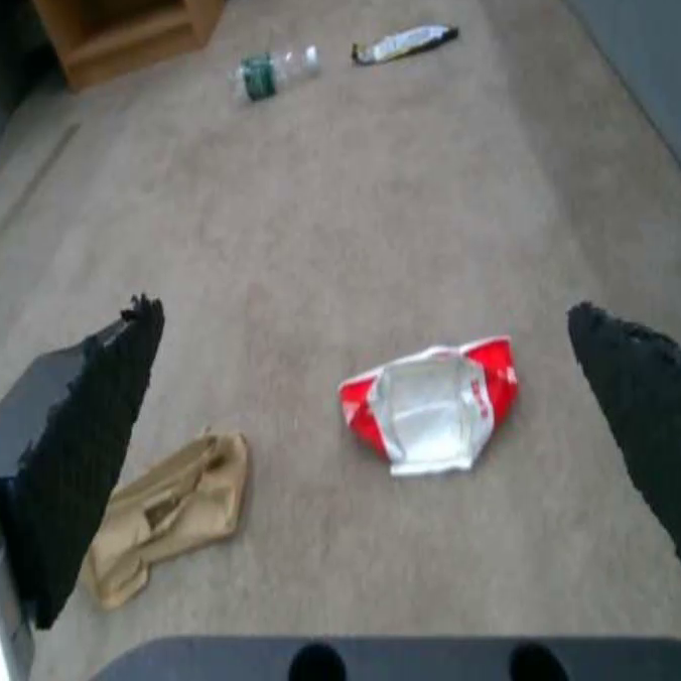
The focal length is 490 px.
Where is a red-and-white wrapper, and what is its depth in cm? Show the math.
Pixel: (429, 407)
Opposite edges: (347, 424), (514, 398)
Span in the image = sqrt((514 - 347)^2 + (424 - 398)^2) = 169 px
Actual span: about 14.3 cm
Distance from the camera = focal length * actual span / span in the image = 490 * 14.3 / 169 = 41.5 cm
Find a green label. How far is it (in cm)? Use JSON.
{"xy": [258, 67], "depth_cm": 95.8}
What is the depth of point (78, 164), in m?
1.046
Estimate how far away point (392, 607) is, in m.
0.366
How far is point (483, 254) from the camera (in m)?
0.558
